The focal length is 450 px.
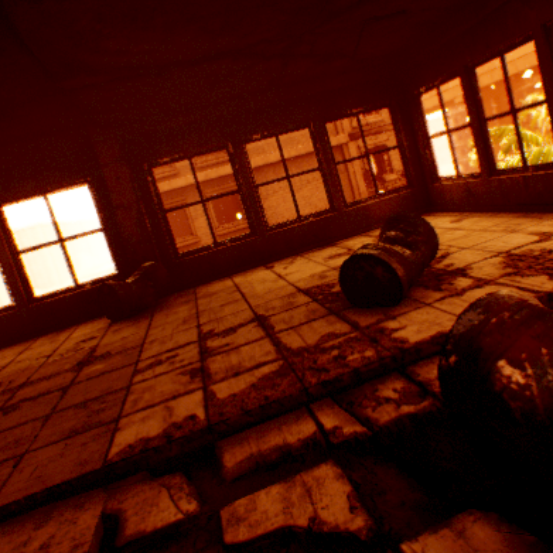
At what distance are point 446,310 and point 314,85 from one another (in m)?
5.11

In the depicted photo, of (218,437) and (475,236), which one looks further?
(475,236)

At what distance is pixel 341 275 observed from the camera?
3638 mm

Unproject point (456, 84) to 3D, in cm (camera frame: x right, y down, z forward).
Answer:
(2425, -2604, 5795)

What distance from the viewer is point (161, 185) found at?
1937 centimetres

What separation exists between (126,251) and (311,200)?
594 inches

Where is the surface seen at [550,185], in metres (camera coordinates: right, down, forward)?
(3.19, -1.06, 5.03)

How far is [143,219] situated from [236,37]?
10.8ft

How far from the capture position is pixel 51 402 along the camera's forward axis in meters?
3.69

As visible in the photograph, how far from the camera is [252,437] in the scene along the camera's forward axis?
8.05ft

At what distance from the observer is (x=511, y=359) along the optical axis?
1456mm

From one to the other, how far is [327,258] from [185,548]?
462 centimetres

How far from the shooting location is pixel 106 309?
6.22 metres

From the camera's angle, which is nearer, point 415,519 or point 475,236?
point 415,519

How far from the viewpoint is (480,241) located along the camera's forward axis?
4.65m

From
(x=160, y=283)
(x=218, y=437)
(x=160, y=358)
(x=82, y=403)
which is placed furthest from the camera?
(x=160, y=283)

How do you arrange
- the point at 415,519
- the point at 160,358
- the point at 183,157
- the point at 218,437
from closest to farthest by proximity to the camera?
the point at 415,519 → the point at 218,437 → the point at 160,358 → the point at 183,157

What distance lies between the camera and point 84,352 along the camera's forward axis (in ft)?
16.3

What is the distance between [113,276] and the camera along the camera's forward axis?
6.99 m

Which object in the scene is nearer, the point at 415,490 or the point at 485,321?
the point at 485,321

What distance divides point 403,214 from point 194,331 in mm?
2267

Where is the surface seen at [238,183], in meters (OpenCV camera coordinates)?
(-0.60, -1.51, 7.15)

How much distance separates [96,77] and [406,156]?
5189 millimetres
